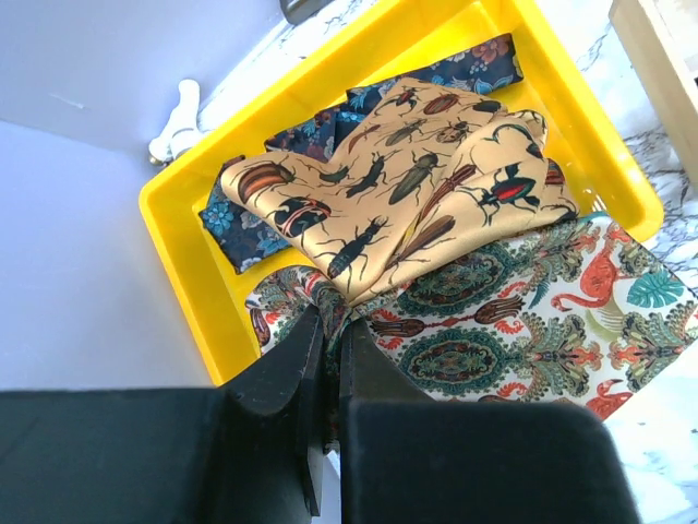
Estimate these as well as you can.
Tell me how far it is between the surface at (197,202) and the surface at (73,64). Measure in cm. Leave out the unit.
15.2
Depth comparison between the surface at (638,404) and the surface at (197,202): which is farther?
surface at (197,202)
What's the camera's distance to the surface at (137,236) (cm)? Leave out the unit.
42.0
